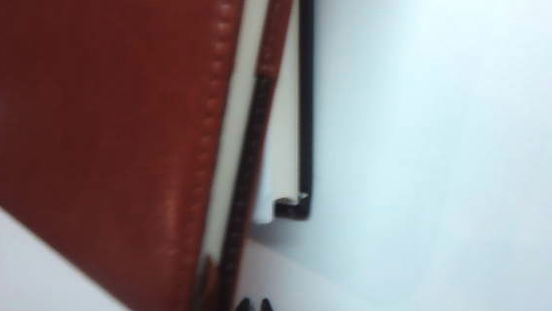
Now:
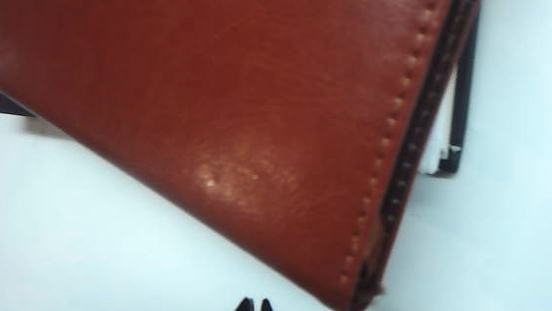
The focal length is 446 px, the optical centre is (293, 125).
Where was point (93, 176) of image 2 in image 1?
hidden
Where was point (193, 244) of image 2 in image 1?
hidden
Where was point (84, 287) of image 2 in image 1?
out of view
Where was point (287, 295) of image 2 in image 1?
out of view
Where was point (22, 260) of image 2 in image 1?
out of view
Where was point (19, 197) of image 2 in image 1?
out of view
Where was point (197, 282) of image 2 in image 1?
out of view
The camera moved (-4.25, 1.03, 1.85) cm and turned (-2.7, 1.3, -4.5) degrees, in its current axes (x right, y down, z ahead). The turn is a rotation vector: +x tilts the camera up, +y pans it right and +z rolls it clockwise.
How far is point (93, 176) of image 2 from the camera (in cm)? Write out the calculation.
Match in image 1: hidden, so can't triangulate
Estimated depth ≈ 21.8 cm
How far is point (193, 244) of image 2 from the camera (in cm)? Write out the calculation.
Match in image 1: hidden, so can't triangulate
Estimated depth ≈ 17.8 cm
